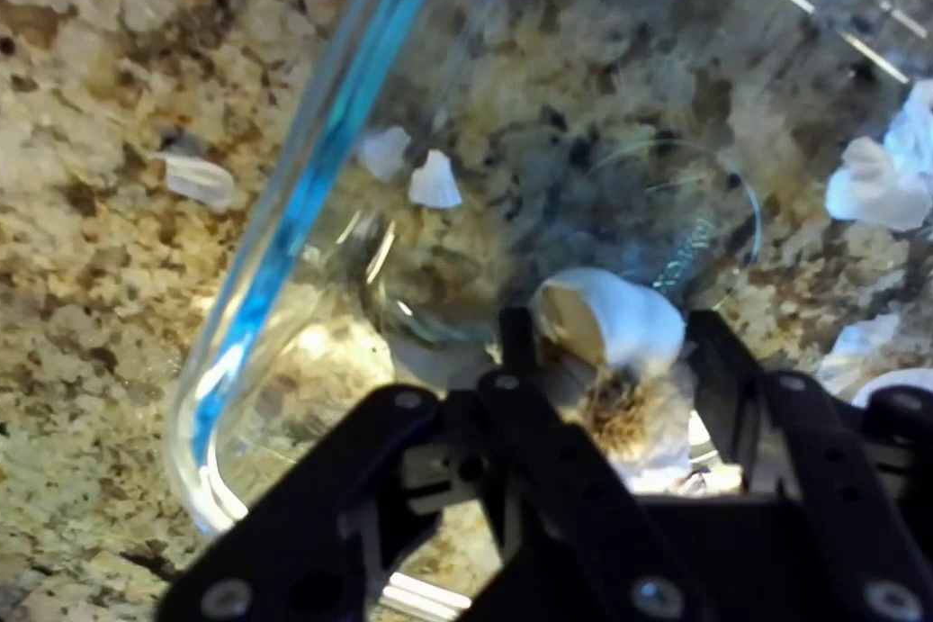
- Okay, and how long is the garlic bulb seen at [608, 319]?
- 3.5 cm
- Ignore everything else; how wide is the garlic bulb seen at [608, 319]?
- 2.1 cm
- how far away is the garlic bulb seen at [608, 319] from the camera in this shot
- 14.5 cm
